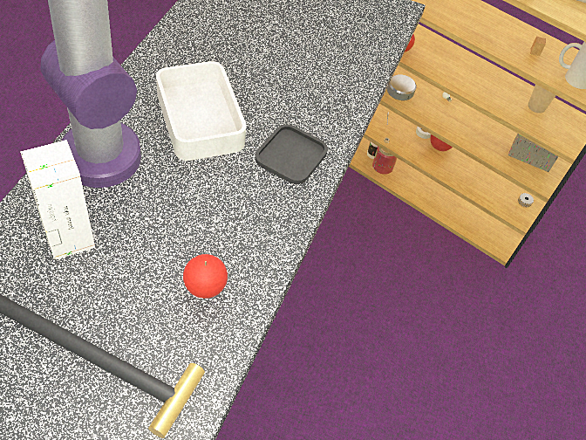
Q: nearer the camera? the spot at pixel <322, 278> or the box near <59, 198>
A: box near <59, 198>
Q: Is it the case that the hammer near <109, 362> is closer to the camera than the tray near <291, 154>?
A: yes
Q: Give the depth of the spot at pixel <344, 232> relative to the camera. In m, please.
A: 2.22
